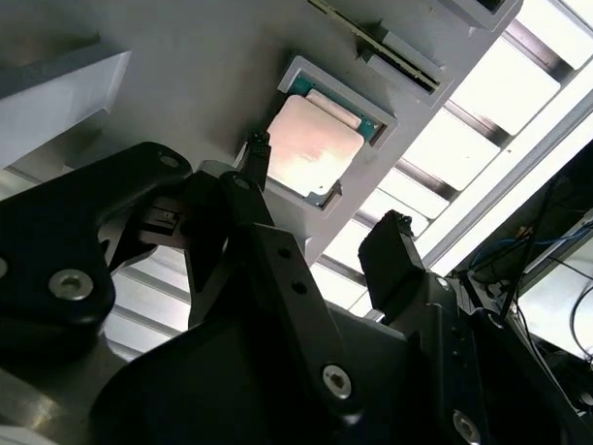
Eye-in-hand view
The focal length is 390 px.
Quick one: pixel (441, 393) nearer the lens than pixel (476, 283)? Answer yes or no.
Answer:
Yes.
Now find how far pixel (476, 283) is from pixel (441, 393).
Answer:
Approx. 54.5 in.
Please report the distance between the lens and pixel (406, 118).
Answer:
Approx. 7.6 in.
Can you measure pixel (327, 264) to pixel (406, 118)?
Answer:
Approx. 4.2 in.
For this image, determine the depth of pixel (146, 355).
Answer:
Approx. 2.5 in.
Which is farther away in this picture, pixel (4, 102) or pixel (327, 264)?
Answer:
Pixel (327, 264).
Please tell me the depth of pixel (439, 251) as seen from the camera.
Answer:
Approx. 9.7 in.
